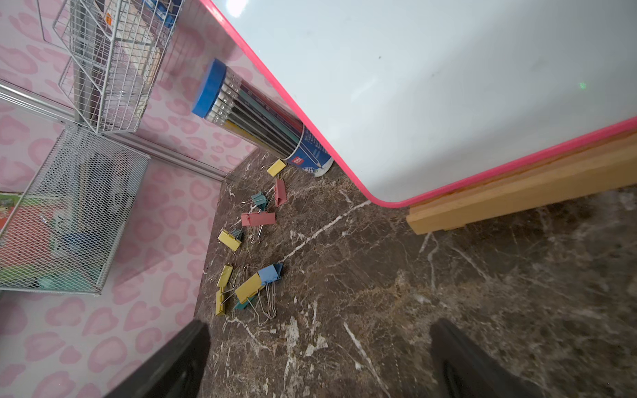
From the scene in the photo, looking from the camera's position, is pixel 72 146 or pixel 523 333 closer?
pixel 523 333

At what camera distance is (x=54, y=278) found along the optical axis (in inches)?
18.52

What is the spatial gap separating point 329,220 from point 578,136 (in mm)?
258

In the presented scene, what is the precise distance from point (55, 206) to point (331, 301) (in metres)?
0.634

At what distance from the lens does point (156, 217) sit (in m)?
0.705

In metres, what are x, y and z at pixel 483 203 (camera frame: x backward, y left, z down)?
(-0.153, -0.108, 0.003)

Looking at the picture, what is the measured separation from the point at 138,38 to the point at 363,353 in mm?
484

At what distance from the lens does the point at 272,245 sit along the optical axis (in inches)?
17.51

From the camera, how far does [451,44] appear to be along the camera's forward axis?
0.122 meters

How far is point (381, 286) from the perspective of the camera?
252 mm

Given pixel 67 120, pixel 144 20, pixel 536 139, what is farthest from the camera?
pixel 67 120

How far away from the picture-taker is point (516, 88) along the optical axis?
0.125m

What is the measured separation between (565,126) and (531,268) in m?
0.095

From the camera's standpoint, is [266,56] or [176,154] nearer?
[266,56]

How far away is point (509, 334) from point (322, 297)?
0.198 metres

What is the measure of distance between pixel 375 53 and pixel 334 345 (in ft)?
0.915

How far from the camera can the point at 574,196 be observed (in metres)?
0.132

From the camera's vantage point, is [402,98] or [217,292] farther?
[217,292]

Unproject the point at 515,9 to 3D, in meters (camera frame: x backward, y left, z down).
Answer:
(-0.107, -0.089, -0.080)

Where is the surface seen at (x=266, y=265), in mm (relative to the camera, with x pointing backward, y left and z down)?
(-439, 101, 119)

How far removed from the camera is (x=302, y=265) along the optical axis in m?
0.360

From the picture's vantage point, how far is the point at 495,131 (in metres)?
0.142

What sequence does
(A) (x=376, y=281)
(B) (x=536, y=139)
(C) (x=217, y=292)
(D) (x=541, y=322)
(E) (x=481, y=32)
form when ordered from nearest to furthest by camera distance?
(E) (x=481, y=32), (B) (x=536, y=139), (D) (x=541, y=322), (A) (x=376, y=281), (C) (x=217, y=292)
